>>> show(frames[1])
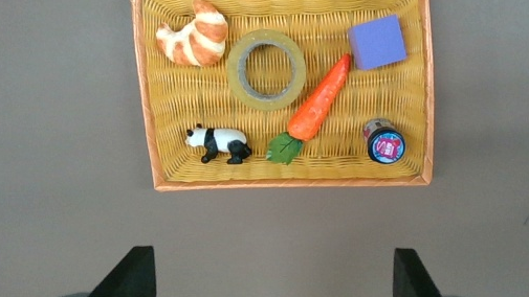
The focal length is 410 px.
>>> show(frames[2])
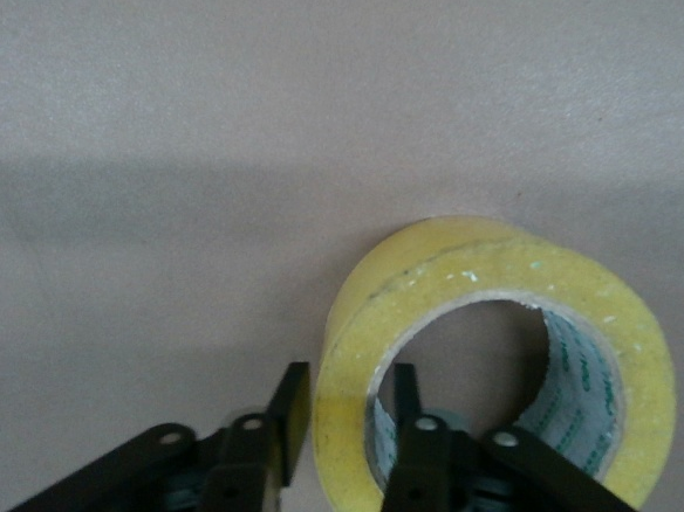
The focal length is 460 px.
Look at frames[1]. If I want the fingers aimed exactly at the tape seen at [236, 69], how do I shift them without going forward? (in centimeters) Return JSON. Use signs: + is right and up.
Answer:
{"right_cm": -7.9, "up_cm": 9.6}
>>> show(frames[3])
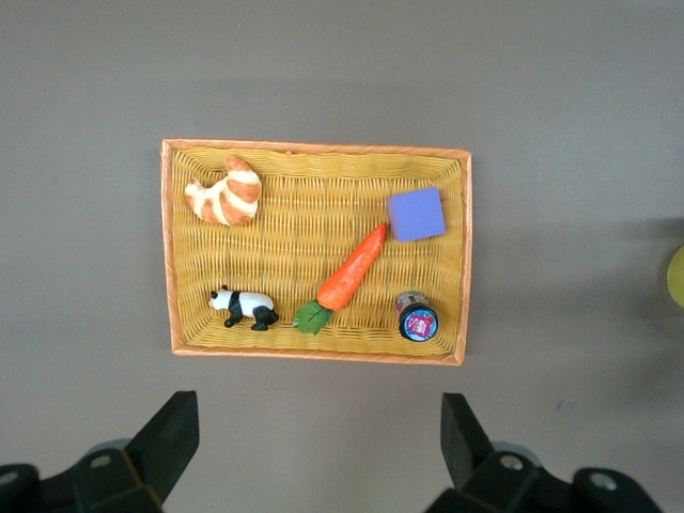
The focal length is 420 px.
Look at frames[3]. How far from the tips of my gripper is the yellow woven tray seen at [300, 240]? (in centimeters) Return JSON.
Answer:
{"value_cm": 44.3}
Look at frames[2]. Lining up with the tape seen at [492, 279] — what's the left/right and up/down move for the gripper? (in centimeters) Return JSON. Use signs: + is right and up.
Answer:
{"right_cm": 4.2, "up_cm": 5.3}
